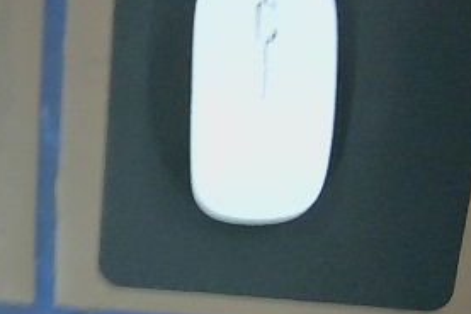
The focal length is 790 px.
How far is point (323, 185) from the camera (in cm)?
35.4
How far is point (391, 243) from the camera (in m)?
0.360
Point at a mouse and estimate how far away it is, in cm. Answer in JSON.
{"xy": [266, 24], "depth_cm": 31.4}
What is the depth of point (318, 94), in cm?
32.0
